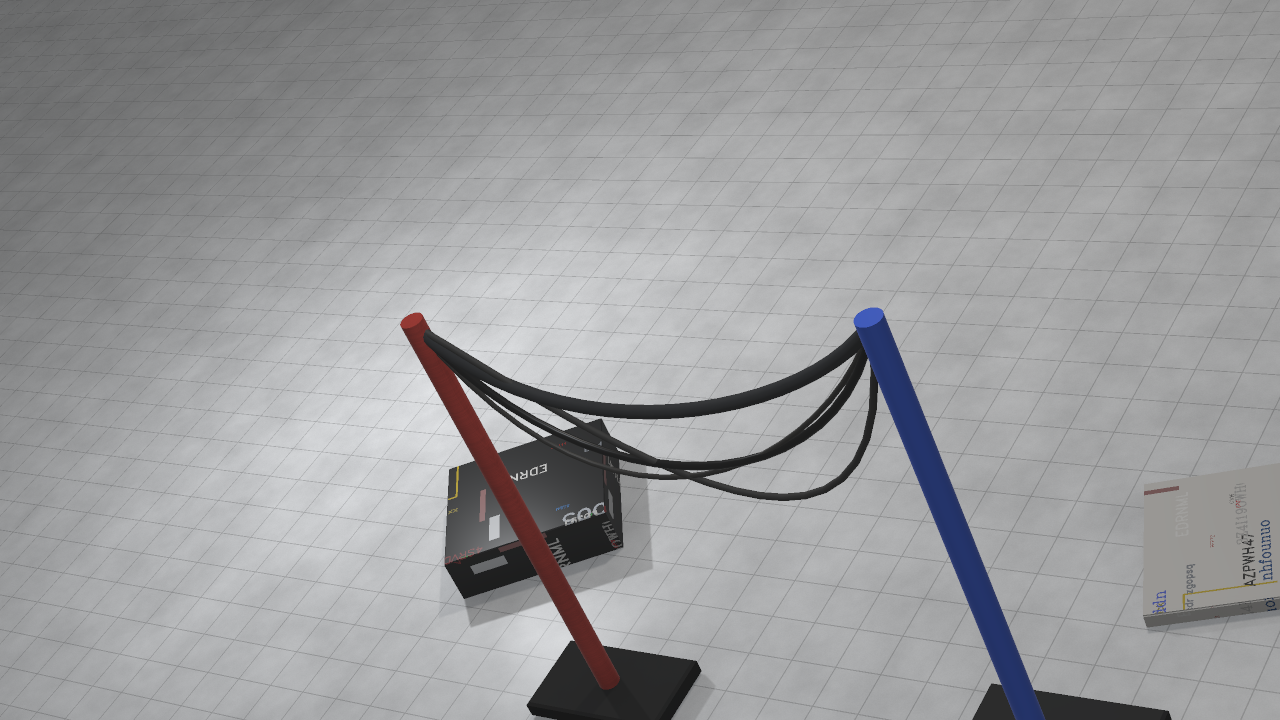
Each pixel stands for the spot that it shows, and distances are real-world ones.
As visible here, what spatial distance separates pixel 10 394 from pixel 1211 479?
133.9 centimetres

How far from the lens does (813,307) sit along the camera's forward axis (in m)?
1.985

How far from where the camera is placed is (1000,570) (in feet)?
5.387

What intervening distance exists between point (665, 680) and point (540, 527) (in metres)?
0.210

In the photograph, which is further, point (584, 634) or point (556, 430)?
point (584, 634)

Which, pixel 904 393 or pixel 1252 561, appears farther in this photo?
pixel 1252 561

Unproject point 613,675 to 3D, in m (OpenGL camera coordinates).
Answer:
(-0.020, -0.233, -1.674)

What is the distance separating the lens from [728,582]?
1744 millimetres

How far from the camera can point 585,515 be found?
1.808 m

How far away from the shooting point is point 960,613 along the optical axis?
5.325 feet

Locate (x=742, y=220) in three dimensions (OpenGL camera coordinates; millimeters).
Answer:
(97, 131, -2138)

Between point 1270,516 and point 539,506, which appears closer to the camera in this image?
point 1270,516

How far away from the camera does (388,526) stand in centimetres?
196.8

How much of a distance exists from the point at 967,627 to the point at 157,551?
2.682 ft

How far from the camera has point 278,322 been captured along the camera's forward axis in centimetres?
231.8

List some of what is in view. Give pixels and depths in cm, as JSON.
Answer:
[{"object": "box", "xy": [553, 499], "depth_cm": 184.0}]

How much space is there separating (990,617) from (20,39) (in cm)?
222.5

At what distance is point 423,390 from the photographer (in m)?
2.116
